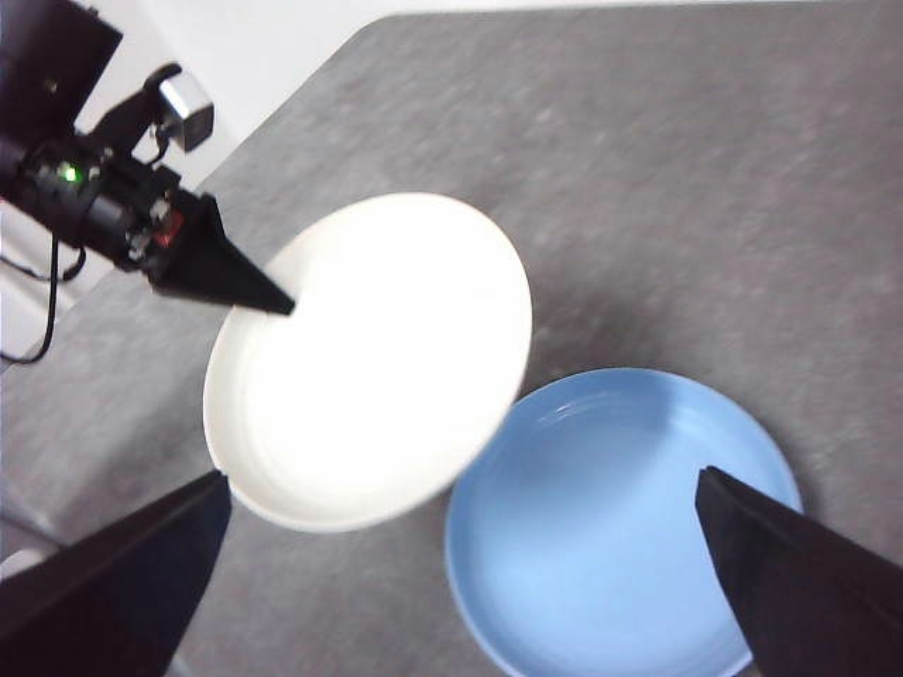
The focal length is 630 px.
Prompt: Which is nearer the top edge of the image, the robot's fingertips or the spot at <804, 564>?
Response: the robot's fingertips

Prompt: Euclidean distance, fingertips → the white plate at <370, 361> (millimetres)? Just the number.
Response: 249

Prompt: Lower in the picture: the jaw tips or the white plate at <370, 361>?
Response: the jaw tips

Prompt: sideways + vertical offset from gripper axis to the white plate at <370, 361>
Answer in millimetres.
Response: 54 left, 74 down

